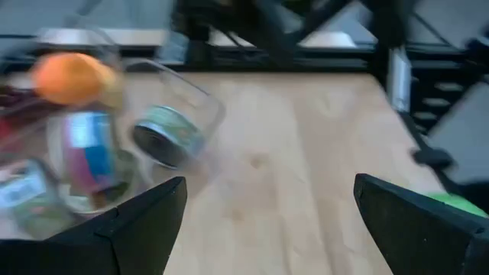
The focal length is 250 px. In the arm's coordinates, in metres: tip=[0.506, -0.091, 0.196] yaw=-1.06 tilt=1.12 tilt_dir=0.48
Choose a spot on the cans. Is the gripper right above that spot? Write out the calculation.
Cans: pixel (165, 137)
Where the gripper would land: below the image
Gap right in the image ≈ -0.096 m
Gap up in the image ≈ 0.133 m
Image right, in the arm's axes = (cos(yaw), sin(yaw)) = (cos(-1.06), sin(-1.06)) = (0.489, -0.872)
Image up, in the arm's axes = (-sin(yaw), cos(yaw)) = (0.872, 0.489)
Move = gap right × image right + gap up × image up = -0.096 × (0.489, -0.872) + 0.133 × (0.872, 0.489) = (0.069, 0.149) m
New position = tip + move = (0.506, -0.091) + (0.069, 0.149) = (0.575, 0.058) m
Distance to move = √(0.069² + 0.149²) = 0.164 m
Lined up (within 0.02 m)? 0.164 ≥ 0.02, so no
